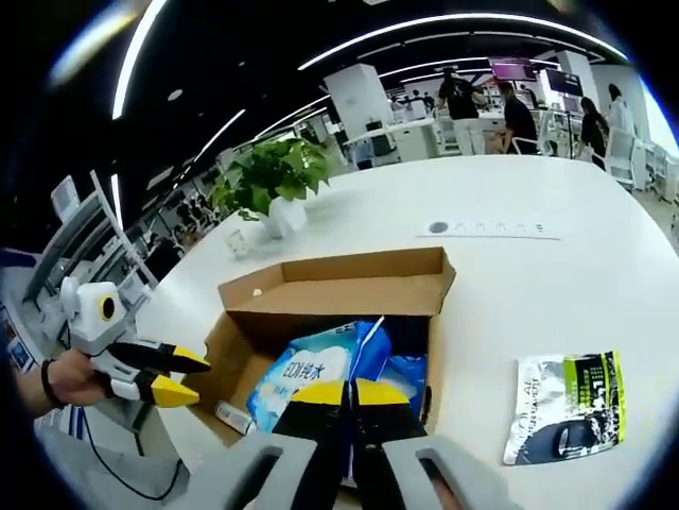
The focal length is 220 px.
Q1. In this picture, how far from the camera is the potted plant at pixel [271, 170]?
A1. Around 522 mm.

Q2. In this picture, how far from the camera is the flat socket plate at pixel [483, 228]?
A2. Around 364 mm.

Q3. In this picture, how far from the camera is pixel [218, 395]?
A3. Around 253 mm.

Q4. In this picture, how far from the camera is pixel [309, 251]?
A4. Around 539 mm.

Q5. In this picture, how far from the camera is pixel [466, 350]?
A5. Around 219 mm.

